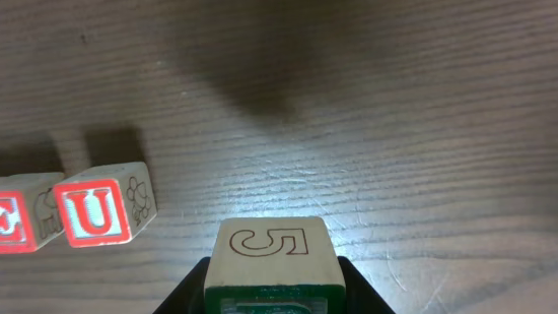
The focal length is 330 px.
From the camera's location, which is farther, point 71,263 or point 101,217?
point 71,263

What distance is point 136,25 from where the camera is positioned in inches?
5.91

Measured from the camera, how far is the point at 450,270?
0.174m

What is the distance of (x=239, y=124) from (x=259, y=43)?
3.9 centimetres

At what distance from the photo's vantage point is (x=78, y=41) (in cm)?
15.2

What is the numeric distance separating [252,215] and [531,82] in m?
0.144

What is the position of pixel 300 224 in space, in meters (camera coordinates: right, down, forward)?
(0.006, 0.019, 0.092)

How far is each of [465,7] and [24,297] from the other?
10.87 inches

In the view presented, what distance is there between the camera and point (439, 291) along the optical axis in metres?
0.177

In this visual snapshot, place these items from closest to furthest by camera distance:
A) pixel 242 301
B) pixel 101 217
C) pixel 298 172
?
pixel 242 301 → pixel 101 217 → pixel 298 172

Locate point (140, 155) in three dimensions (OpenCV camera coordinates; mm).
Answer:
(-70, -1, 165)

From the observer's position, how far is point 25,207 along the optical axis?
14.1 cm

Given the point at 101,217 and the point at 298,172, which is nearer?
the point at 101,217

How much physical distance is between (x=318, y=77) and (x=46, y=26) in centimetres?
13.0

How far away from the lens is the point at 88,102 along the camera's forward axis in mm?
159

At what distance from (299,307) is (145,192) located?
0.378 feet

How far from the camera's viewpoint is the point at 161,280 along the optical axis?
7.11 inches

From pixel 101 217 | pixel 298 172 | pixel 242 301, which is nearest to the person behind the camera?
pixel 242 301

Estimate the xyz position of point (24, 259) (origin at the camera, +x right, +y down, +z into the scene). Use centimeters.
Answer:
(-14.5, 5.8, 18.0)

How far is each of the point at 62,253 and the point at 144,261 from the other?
4.7 centimetres

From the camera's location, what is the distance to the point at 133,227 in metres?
0.145

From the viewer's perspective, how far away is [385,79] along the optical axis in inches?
6.02

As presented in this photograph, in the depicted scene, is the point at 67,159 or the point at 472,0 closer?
the point at 472,0
